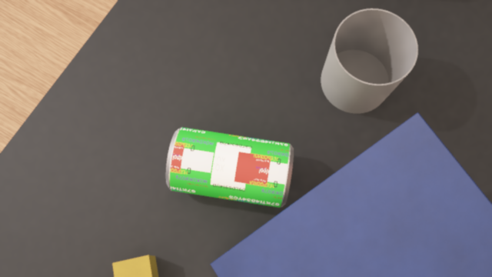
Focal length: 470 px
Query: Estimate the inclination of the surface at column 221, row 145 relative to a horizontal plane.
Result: Approximately 25°
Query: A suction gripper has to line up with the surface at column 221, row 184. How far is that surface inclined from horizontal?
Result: Approximately 45°
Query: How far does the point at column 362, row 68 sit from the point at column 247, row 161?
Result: Approximately 19 cm
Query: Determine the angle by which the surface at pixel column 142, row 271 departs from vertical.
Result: Approximately 90°
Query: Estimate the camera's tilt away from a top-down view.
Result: Approximately 16°
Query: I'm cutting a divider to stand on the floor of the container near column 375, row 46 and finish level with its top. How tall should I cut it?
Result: Approximately 9 cm
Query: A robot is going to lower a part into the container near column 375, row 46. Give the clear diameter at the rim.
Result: Approximately 8 cm
